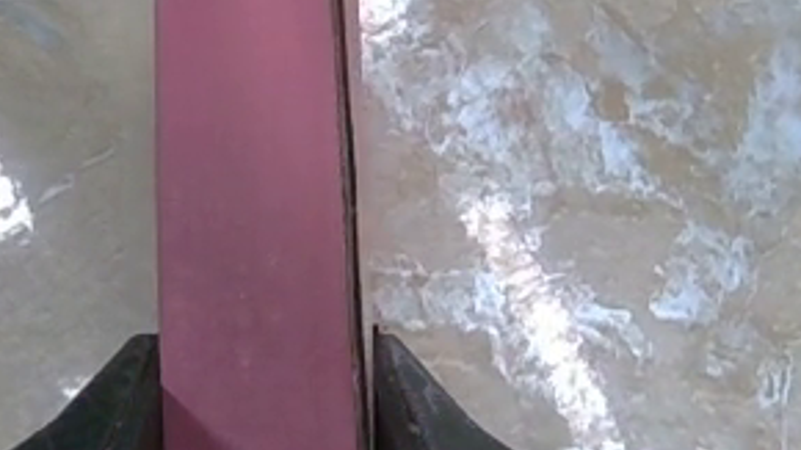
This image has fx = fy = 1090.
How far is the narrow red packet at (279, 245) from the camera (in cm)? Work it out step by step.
Physical size ≈ 2.3 cm
Opposite edges: (158, 247), (354, 245)
Size in the image = sqrt((354 - 158)^2 + (247 - 245)^2) = 196 px
Depth = focal length * physical size / size in the image = 1090 * 2.3 / 196 = 12.8 cm
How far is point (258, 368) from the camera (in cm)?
12.2
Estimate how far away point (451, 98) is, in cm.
20.9
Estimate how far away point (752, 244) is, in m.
0.202
